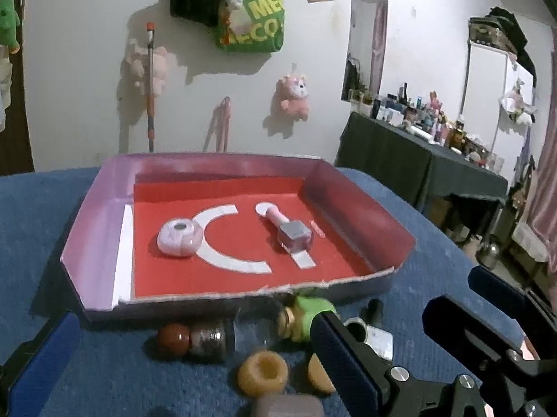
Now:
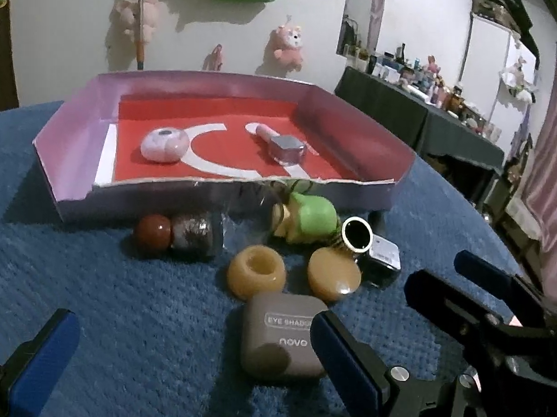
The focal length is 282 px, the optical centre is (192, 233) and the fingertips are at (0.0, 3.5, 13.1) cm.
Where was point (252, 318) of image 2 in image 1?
[258, 416]
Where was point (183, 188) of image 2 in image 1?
[200, 302]
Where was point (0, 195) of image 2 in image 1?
[25, 282]
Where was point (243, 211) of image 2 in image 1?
[253, 311]
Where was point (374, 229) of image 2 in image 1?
[372, 321]
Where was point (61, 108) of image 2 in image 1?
[83, 203]
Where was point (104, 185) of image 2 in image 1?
[128, 301]
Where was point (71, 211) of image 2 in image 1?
[98, 316]
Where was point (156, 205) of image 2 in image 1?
[176, 311]
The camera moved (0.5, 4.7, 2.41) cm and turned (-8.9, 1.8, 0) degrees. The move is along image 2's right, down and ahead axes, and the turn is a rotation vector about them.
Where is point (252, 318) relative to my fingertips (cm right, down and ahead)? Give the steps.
Match in image 1: (258, 416)
Lens distortion: too large to triangulate
Estimated depth ≈ 13.4 cm
Right of the camera ≈ 3.0 cm
Down from the camera ≈ 4.3 cm
Offset = (right, down, depth) - fingertips = (3.0, 4.3, 13.4) - (0.0, 3.5, 13.1) = (3.0, 0.8, 0.3) cm
If I closed now, would that point be between the fingertips? maybe
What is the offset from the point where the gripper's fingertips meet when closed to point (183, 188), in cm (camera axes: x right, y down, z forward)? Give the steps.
Match in image 1: (200, 302)
Lens distortion: small
With the camera's turn undone = (200, 302) rotated by (8.9, -1.8, 0) degrees = (191, 257)
Parallax in y = 257 - 188 = 69 px
Pixels from centre = 257 - 233 = 24 px
Depth = (focal length · move down - pixels from centre · move ahead) / parallax = (282 · 4.7 - 24 · 2.41) / 69 = (1325.4 - 57.84) / 69 = 1267.56 / 69 = 18.4 cm
Right of the camera = (x - centre x) · depth / focal length = (183 - 192) · 18.4 / 282 = -0.6 cm
Down from the camera = (y - centre y) · depth / focal length = (188 - 233) · 18.4 / 282 = -2.9 cm
Offset = (right, down, depth) - fingertips = (-0.6, -2.9, 18.4) - (0.0, 3.5, 13.1) = (-0.6, -6.4, 5.3) cm
If I closed now, would that point be between the fingertips? no
